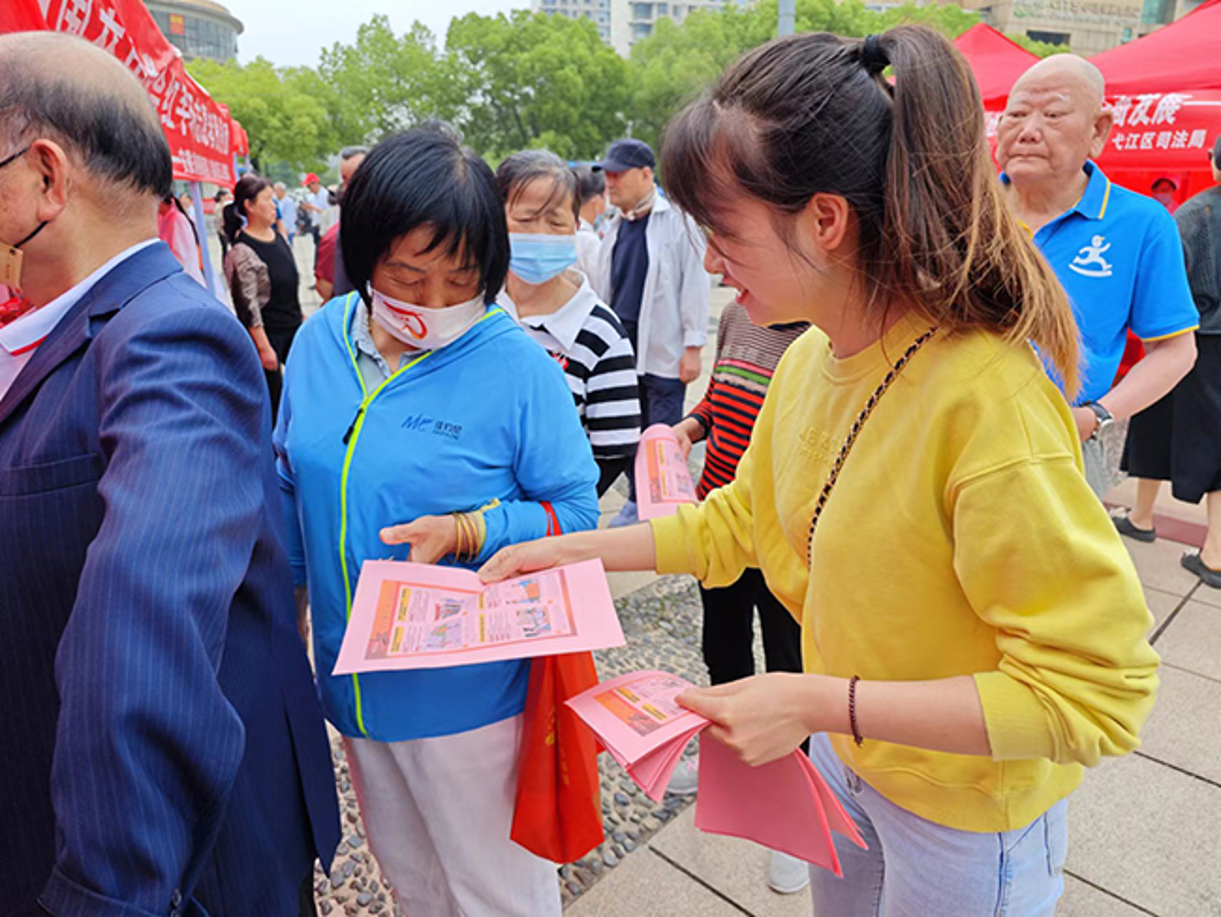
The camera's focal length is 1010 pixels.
need width of the blue and green zip jacket at (408, 478)
A: 1.1 m B: 1.9 m C: 0.6 m
Answer: C
